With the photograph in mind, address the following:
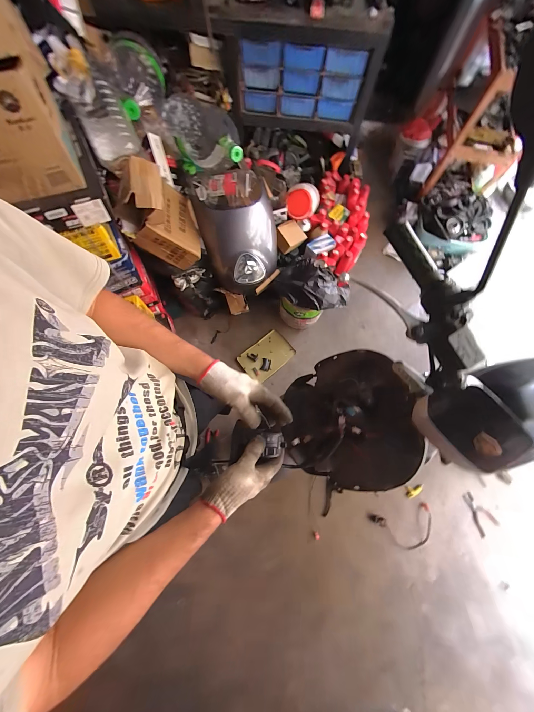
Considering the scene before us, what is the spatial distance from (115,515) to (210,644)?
151.7 cm

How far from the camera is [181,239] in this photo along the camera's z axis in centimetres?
118.3

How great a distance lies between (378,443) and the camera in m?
0.60

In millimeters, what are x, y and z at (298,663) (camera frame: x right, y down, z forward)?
(140, 1382, 1150)

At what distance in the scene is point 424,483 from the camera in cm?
141.6

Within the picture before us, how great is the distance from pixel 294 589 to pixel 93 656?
1.35m

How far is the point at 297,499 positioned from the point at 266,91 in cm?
224.4

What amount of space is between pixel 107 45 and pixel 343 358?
6.422 feet

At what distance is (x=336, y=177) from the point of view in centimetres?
179.5

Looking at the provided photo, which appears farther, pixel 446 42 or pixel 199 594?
pixel 446 42

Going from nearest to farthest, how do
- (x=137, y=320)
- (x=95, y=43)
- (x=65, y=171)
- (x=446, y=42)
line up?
(x=137, y=320), (x=65, y=171), (x=95, y=43), (x=446, y=42)

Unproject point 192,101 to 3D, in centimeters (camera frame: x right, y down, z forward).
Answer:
(-37.0, -126.4, 126.7)

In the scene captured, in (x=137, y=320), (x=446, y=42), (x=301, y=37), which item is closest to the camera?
(x=137, y=320)

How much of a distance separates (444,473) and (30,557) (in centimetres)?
174.2

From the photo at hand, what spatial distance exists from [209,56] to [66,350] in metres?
1.85

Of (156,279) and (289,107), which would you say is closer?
(156,279)

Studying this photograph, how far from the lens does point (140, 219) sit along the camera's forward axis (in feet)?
3.55

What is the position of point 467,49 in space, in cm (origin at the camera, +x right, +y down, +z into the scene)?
(126.3, -193.0, 160.9)

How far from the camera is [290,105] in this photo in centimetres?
148.5

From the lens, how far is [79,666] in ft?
0.90

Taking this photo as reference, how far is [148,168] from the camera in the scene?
1.00 metres

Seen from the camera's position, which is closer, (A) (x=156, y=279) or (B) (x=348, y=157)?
(A) (x=156, y=279)

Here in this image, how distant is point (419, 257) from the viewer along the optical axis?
38.3 centimetres
